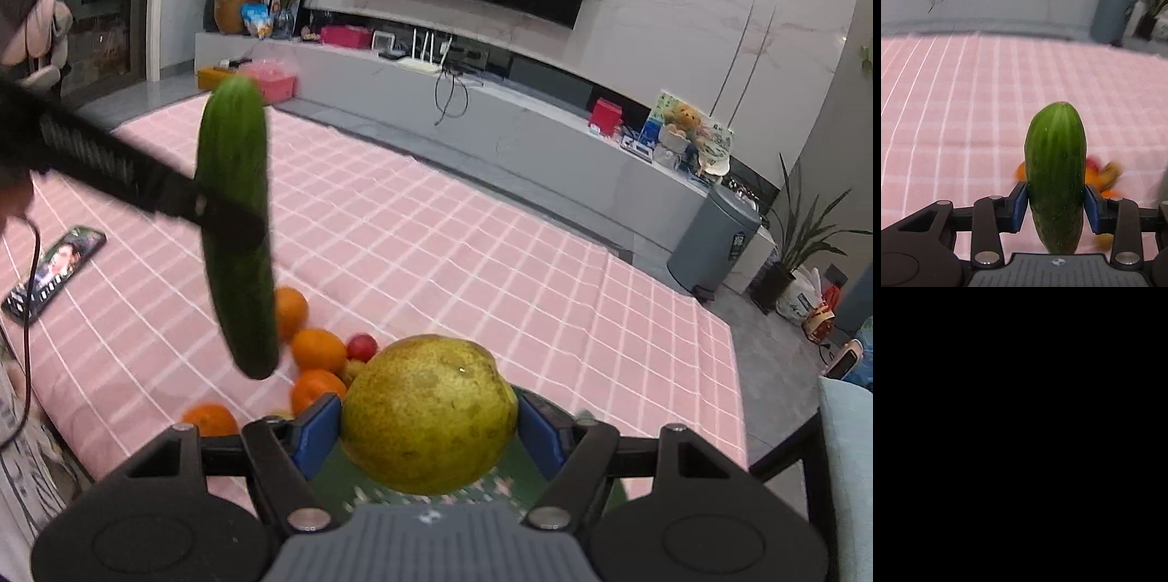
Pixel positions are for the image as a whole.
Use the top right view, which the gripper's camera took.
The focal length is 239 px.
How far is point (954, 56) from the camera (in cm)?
43.5
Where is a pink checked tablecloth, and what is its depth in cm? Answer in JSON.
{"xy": [945, 116], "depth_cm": 32.5}
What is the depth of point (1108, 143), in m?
0.360
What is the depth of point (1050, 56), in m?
0.502
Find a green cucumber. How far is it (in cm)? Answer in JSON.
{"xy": [1055, 167], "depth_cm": 11.2}
